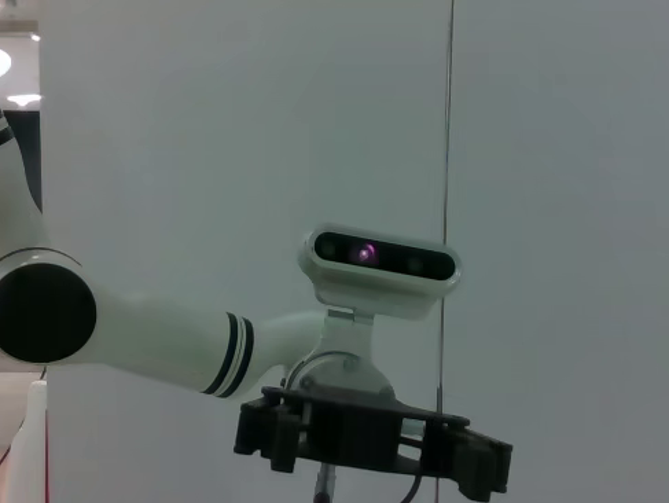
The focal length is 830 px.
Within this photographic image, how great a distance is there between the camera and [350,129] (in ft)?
2.541

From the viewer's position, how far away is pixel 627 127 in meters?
0.775

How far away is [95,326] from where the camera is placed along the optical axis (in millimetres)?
478

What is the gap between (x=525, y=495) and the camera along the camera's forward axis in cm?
80.0

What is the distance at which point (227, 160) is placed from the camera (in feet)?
2.546

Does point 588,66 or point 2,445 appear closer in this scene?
point 588,66

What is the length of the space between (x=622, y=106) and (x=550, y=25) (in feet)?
0.329

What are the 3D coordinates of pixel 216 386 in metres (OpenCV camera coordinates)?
(-0.077, 0.089, 0.543)

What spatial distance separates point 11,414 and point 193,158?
2839mm

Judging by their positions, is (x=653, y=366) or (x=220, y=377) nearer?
(x=220, y=377)

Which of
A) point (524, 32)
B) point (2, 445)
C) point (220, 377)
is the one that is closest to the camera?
point (220, 377)

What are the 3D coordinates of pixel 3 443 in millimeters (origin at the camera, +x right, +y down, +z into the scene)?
(-1237, 718, 3127)

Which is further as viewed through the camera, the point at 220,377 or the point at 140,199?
the point at 140,199

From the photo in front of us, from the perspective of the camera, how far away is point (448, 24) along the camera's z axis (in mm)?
770

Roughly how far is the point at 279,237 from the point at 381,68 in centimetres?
18.1

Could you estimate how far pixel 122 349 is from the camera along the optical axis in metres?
0.497

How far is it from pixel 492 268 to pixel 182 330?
14.18 inches

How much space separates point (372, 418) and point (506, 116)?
0.420m

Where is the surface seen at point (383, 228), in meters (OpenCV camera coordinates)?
(0.046, -0.021, 0.777)

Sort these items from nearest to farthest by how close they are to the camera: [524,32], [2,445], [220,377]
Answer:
[220,377] < [524,32] < [2,445]

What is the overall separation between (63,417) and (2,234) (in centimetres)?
36.6

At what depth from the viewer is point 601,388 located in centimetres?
79.2

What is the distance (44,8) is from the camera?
2.532 ft
